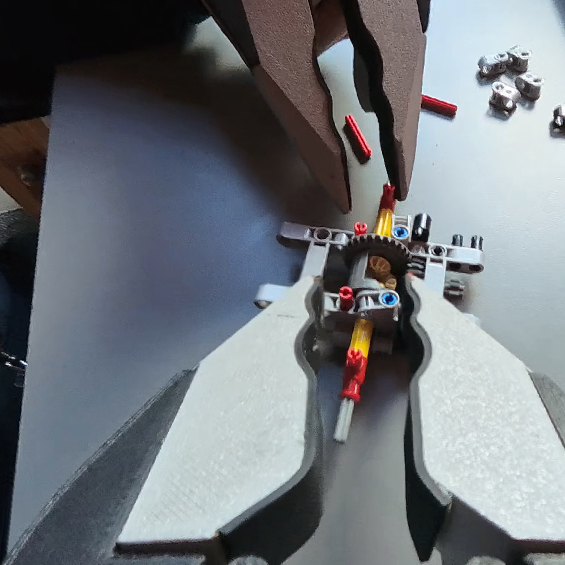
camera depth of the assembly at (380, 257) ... 17.7 centimetres.
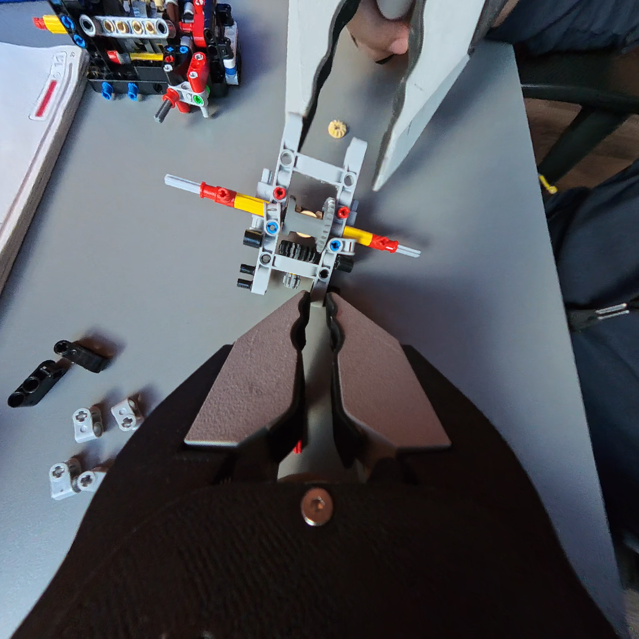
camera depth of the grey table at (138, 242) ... 15.8 centimetres.
